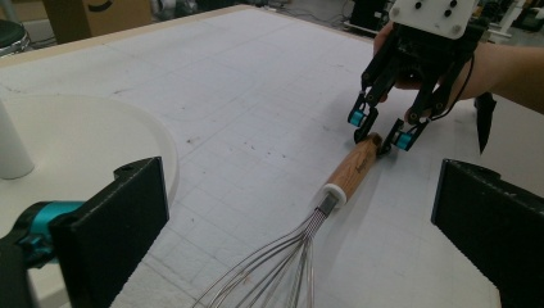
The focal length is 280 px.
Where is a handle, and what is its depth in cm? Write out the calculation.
Location: (347, 177)
Endpoints: (343, 161), (365, 175)
Apparent span = sqrt((365 - 343)**2 + (175 - 161)**2) = 26 px
True span ~ 2.2 cm
Depth = focal length * true span / apparent span = 280 * 2.2 / 26 = 23.7 cm
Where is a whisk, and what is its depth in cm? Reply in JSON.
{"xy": [259, 284], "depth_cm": 16.7}
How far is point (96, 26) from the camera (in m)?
1.51
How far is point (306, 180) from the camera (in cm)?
24.2
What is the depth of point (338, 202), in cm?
22.0
